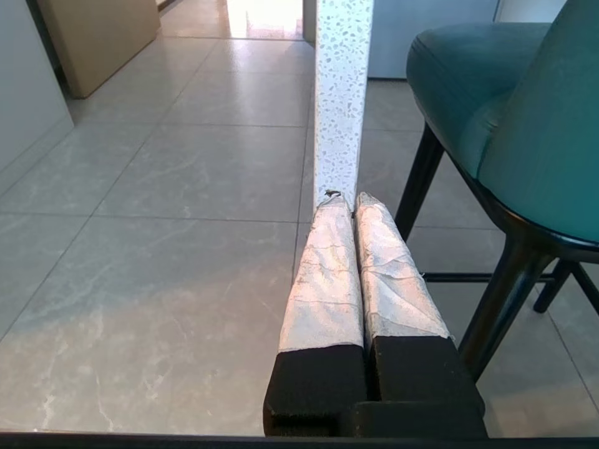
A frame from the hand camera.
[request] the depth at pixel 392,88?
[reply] ~198.4 cm
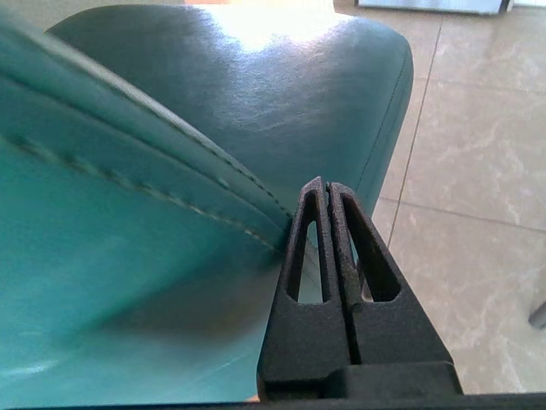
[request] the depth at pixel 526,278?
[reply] ~79.2 cm
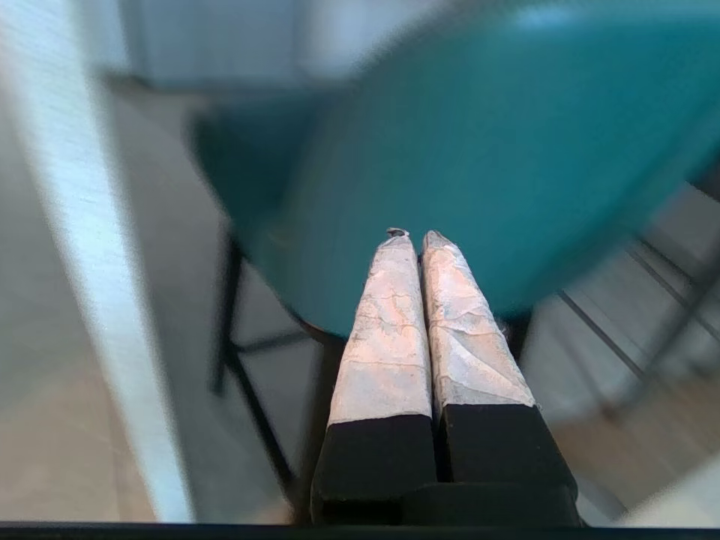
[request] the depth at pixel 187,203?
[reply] ~149.2 cm
